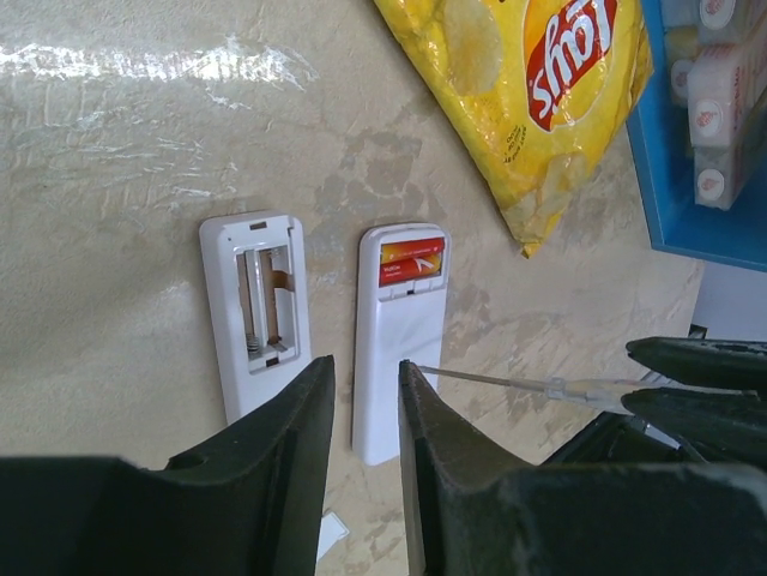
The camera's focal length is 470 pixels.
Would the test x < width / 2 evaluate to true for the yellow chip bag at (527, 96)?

no

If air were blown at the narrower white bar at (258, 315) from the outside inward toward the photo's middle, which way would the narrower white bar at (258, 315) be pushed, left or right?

right

